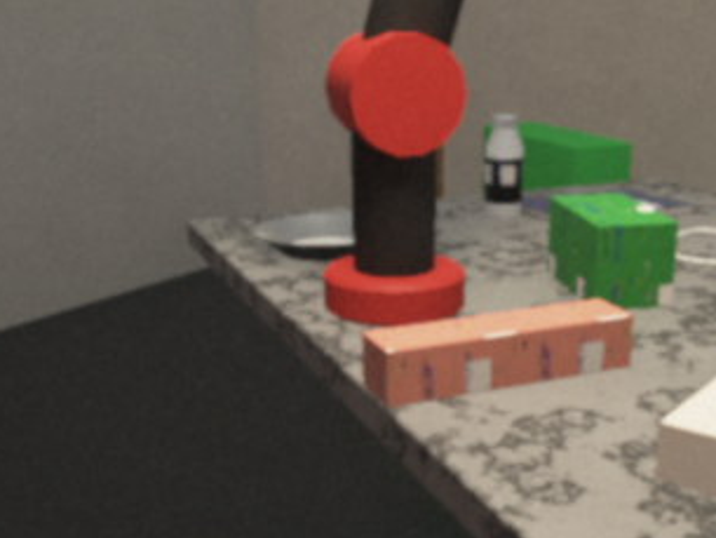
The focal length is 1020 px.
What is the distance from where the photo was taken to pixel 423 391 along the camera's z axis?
2.200 ft

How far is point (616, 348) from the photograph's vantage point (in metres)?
0.72

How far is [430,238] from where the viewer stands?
84.8cm

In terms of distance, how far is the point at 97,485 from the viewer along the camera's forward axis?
2574 mm

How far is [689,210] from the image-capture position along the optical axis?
123.6 cm

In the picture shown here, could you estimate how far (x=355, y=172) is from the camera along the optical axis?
0.84 metres

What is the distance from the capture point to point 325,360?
0.78 metres

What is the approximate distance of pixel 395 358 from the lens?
657 millimetres
